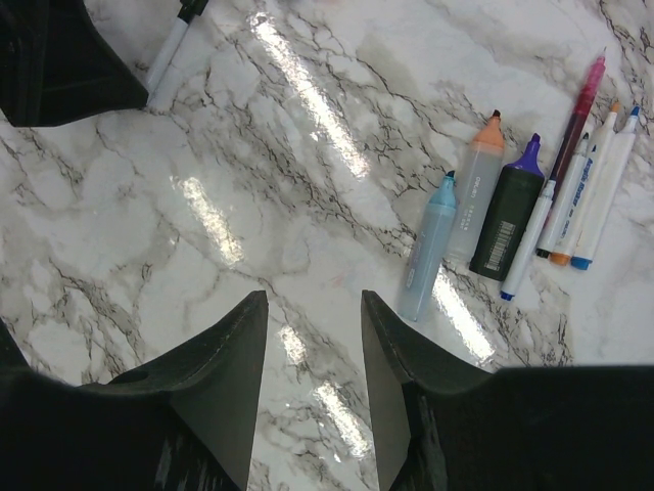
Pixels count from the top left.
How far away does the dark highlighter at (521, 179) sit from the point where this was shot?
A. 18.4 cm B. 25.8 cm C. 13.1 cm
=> B
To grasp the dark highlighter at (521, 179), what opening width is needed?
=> 2.7 cm
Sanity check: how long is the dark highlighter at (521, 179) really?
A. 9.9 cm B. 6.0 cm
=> A
